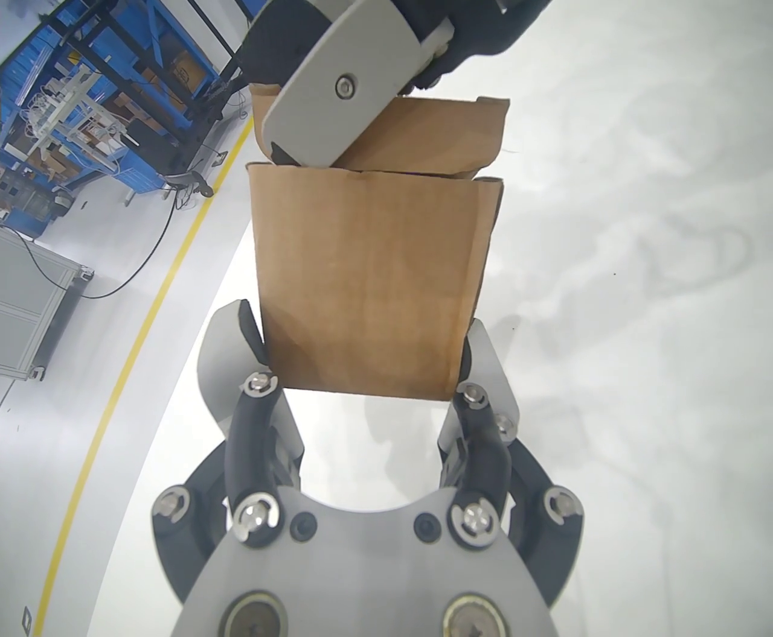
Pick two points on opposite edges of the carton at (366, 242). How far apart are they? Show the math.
True size ≈ 8.0 cm
Endpoints: (255, 236), (487, 250)
Apparent size = √((487 − 255)² + (250 − 236)²) = 232 px
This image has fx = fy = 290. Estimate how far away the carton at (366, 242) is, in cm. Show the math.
Depth = focal length × true size ÷ apparent size = 290 × 8.0 ÷ 232 = 10.0 cm
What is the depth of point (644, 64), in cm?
23.3
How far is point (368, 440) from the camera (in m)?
0.20
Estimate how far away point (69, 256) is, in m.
2.92
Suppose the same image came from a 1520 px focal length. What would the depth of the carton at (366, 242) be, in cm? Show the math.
Depth = focal length × true size ÷ apparent size = 1520 × 8.0 ÷ 232 = 52.4 cm
